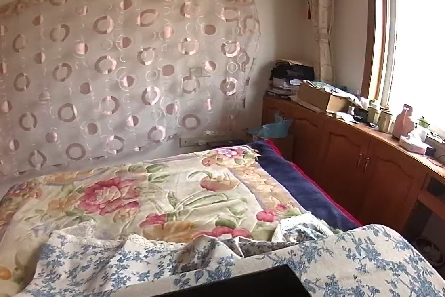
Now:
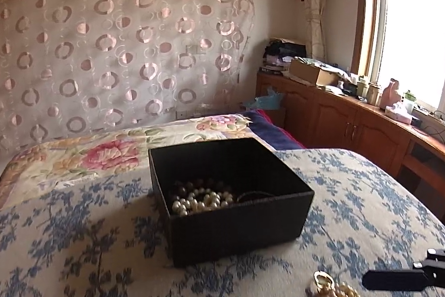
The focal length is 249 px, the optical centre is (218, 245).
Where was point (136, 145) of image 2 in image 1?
[136, 184]
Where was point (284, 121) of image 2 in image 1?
[292, 149]
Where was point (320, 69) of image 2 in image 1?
[330, 94]
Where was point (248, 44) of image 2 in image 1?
[254, 66]
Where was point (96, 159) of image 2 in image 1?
[94, 200]
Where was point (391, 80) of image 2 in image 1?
[404, 106]
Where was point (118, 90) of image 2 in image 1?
[119, 115]
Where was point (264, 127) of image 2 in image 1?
[274, 162]
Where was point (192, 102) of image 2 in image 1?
[196, 128]
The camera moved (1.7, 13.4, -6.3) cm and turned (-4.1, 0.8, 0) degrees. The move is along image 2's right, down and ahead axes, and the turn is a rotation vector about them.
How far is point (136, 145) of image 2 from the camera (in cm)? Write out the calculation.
Match in image 1: (136, 184)
Lens distortion: too large to triangulate
Depth ≈ 105.7 cm
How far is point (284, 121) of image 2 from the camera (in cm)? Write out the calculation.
Match in image 1: (292, 149)
Lens distortion: too large to triangulate
Depth ≈ 177.6 cm
